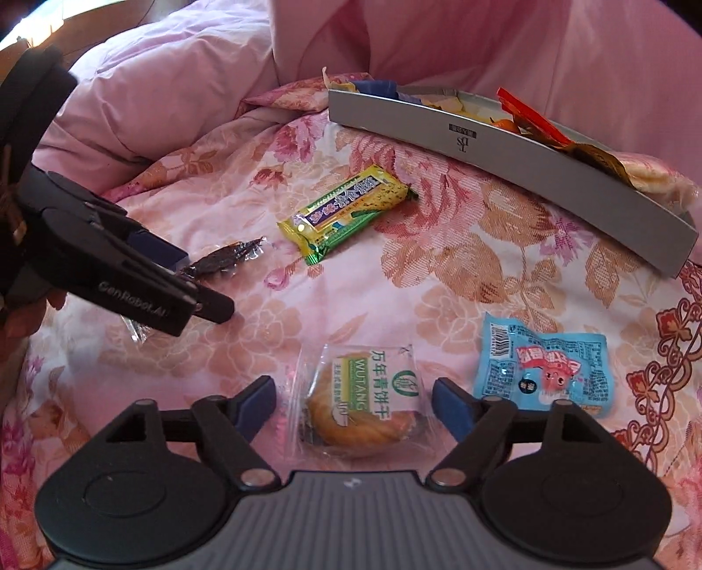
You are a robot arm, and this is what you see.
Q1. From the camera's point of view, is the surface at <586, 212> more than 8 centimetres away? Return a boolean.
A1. true

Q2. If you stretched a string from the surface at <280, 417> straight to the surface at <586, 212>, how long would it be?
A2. ~21.6 centimetres

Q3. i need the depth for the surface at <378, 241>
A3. ~25.0 centimetres

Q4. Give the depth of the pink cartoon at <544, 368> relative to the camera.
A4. ~15.7 centimetres

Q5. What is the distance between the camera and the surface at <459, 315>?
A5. ~19.9 centimetres

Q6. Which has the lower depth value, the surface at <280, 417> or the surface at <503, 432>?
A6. the surface at <503, 432>

